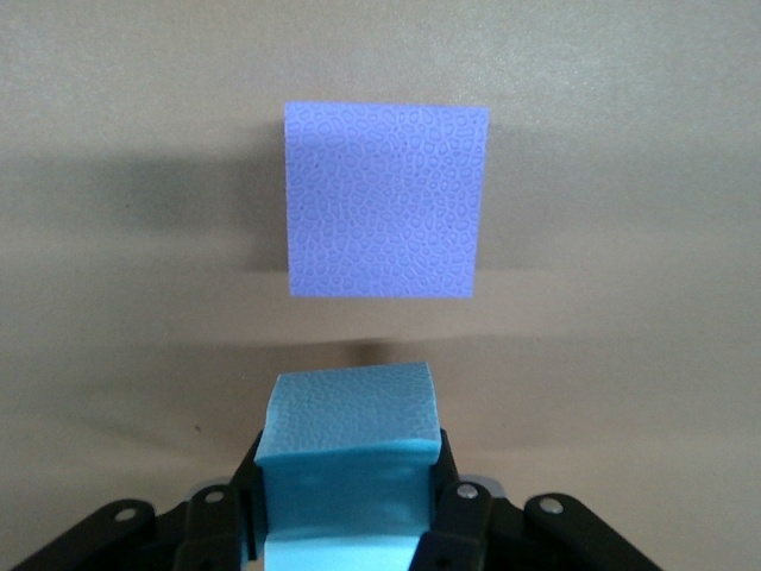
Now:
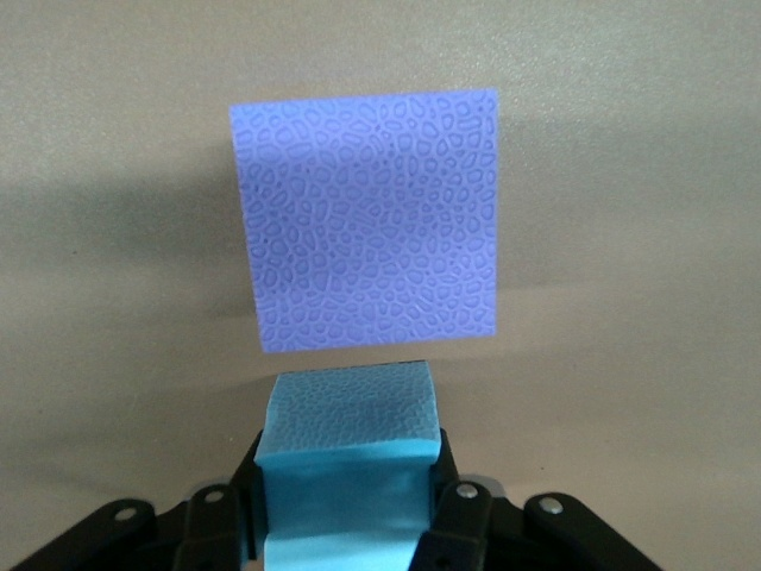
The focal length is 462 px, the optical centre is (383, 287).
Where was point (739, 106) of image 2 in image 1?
[690, 134]
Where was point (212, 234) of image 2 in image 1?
[244, 201]
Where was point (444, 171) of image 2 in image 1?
[443, 167]
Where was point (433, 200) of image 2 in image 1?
[432, 188]
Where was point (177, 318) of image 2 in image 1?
[208, 269]
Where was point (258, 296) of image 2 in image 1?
[291, 251]
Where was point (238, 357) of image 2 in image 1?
[256, 307]
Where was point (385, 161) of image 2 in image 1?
[399, 155]
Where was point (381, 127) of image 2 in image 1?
[398, 129]
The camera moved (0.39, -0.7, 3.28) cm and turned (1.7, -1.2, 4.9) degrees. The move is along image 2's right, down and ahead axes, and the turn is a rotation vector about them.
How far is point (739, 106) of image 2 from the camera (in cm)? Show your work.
Match in image 1: (690, 134)
Lens distortion: small
With the camera's turn undone = (690, 134) rotated by (-1.7, 1.2, -4.9) degrees = (687, 121)
Shift in x = 687 - 739 = -52 px
Pixels from centre = 687 - 383 = 304 px
Depth = (focal length · move right - pixels from centre · move ahead) / shift = (462 · 0.39 - 304 · 3.28) / (-52) = (180.18 - 997.12) / (-52) = -816.94 / (-52) = 15.7 cm
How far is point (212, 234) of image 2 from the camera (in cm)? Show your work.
Match in image 1: (244, 201)
Lens distortion: small
With the camera's turn undone = (244, 201) rotated by (-1.7, 1.2, -4.9) degrees = (249, 227)
Shift in x = 249 - 212 = 37 px
Pixels from centre = 249 - 383 = -134 px
Depth = (focal length · move right - pixels from centre · move ahead) / shift = (462 · 0.39 - (-134) · 3.28) / 37 = (180.18 - (-439.52)) / 37 = 619.7 / 37 = 16.7 cm
